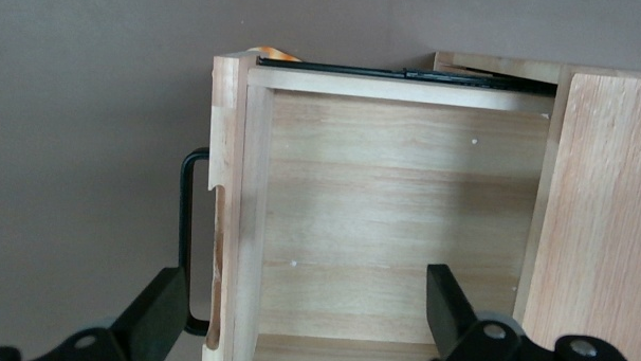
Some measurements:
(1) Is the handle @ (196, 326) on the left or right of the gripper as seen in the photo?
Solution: Left.
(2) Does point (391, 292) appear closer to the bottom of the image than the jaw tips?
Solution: Yes.
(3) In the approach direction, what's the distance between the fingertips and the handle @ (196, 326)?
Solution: 16.7 centimetres.
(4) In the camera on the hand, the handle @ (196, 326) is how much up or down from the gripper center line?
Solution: 15.5 centimetres down.
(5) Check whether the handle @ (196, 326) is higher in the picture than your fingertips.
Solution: No.
